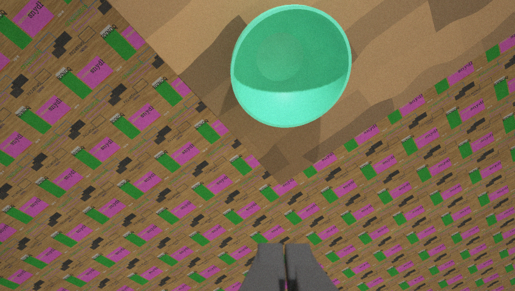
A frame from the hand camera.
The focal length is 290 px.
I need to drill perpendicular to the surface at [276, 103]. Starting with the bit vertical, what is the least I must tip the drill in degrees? 57 degrees.
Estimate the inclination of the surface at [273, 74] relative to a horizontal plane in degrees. 0 degrees.
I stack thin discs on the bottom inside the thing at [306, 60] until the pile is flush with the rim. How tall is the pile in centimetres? 8.4 centimeters.
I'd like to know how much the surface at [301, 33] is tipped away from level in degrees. 40 degrees.
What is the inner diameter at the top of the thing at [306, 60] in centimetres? 16.6 centimeters.
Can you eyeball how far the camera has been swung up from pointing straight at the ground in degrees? 32 degrees.
